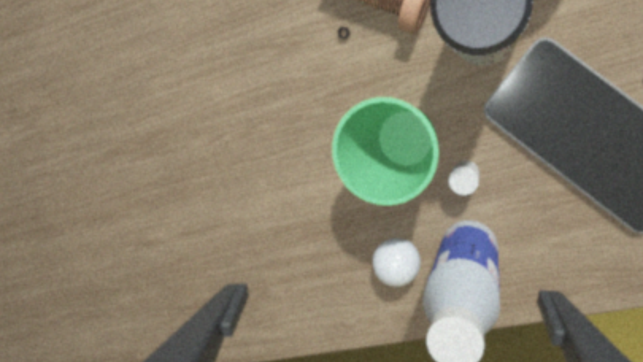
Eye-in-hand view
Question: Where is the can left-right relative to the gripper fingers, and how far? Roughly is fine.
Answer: 4cm right

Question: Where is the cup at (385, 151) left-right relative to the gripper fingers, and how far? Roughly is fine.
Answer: 1cm left

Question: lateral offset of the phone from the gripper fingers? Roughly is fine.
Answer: 15cm right

